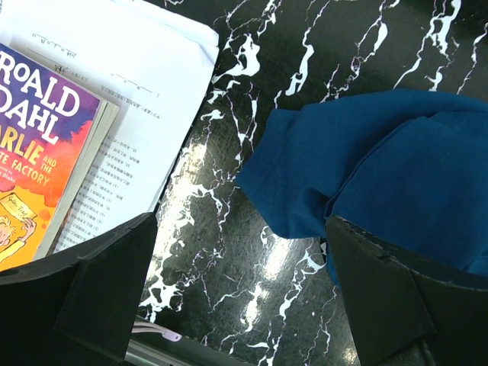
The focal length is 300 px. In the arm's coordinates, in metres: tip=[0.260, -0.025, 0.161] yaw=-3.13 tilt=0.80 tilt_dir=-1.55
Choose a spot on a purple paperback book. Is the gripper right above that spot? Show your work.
Purple paperback book: pixel (38, 146)
Spot straight below the gripper: (244, 195)
Error right in the image ≈ -0.185 m
Error up in the image ≈ 0.045 m
Image right, in the arm's axes = (cos(yaw), sin(yaw)) = (cos(-3.13), sin(-3.13)) = (-1.000, -0.012)
Image up, in the arm's axes = (-sin(yaw), cos(yaw)) = (0.012, -1.000)
Move = error right × image right + error up × image up = -0.185 × (-1.000, -0.012) + 0.045 × (0.012, -1.000) = (0.186, -0.043) m
Target = tip + move = (0.260, -0.025) + (0.186, -0.043) = (0.446, -0.068) m
Distance to move = √(0.186² + (-0.043)²) = 0.191 m
Lined up (within 0.02 m)? 0.191 ≥ 0.02, so no
